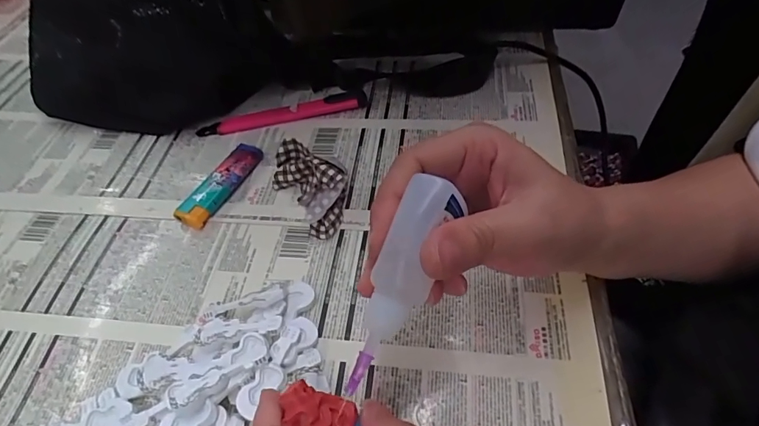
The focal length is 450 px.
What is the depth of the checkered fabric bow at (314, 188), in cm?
30.9
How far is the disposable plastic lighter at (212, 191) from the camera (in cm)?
33.0
